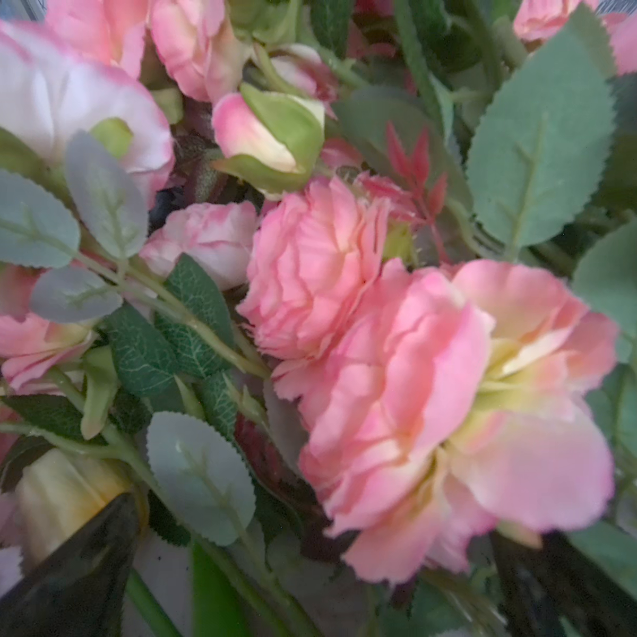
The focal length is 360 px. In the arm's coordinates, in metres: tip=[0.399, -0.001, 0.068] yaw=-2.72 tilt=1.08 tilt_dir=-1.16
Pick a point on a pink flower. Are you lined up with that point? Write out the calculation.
Pink flower: at (209, 231)
Going straight down, the gripper lands at: (313, 511)
Error right in the picture ≈ -0.035 m
Error up in the picture ≈ 0.076 m
Picture right, in the arm's axes = (cos(yaw), sin(yaw)) = (cos(-2.72), sin(-2.72)) = (-0.912, -0.409)
Picture up, in the arm's axes = (-sin(yaw), cos(yaw)) = (0.409, -0.912)
Move = error right × picture right + error up × picture up = -0.035 × (-0.912, -0.409) + 0.076 × (0.409, -0.912) = (0.063, -0.055) m
New position = tip + move = (0.399, -0.001) + (0.063, -0.055) = (0.462, -0.056) m
Length of the move = √(0.063² + (-0.055)²) = 0.084 m
Lined up (within 0.02 m)? 0.084 ≥ 0.02, so no
